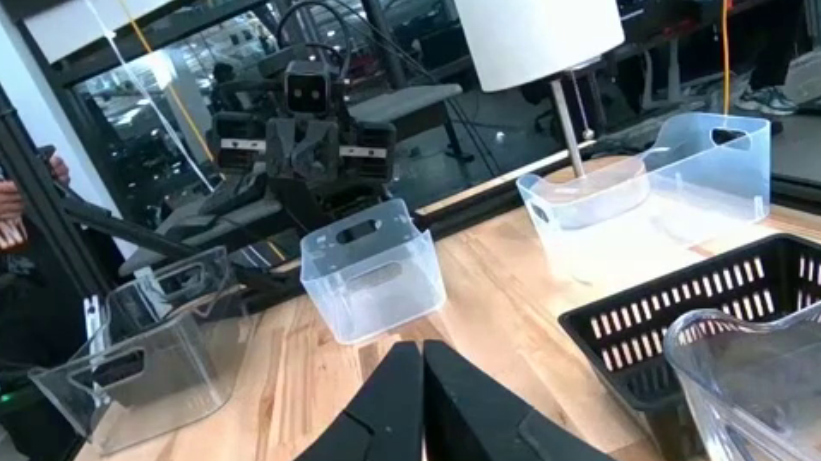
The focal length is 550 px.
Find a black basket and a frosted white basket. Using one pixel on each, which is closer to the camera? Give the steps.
Black basket: pixel (773, 276), depth: about 36.3 cm
Frosted white basket: pixel (372, 283), depth: about 55.1 cm
Comparison: 36.3 < 55.1
Answer: black basket
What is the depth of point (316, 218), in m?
0.744
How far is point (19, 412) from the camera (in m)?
0.823
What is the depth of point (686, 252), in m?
0.486
